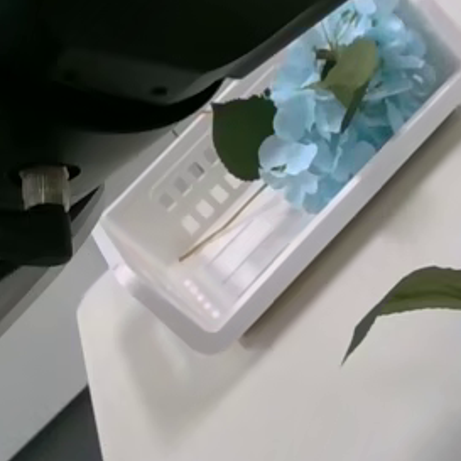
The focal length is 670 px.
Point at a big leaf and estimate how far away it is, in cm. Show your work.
Position in the image: (237, 130)
Edges: (244, 100), (244, 179)
Size in pixels = 179 - 100 = 79 px
Real size: about 7.8 cm
Depth = focal length * real size / size in pixels = 670 * 7.8 / 79 = 66.2 cm
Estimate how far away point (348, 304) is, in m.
0.523
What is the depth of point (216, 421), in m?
0.530
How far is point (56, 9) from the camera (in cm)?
10.5
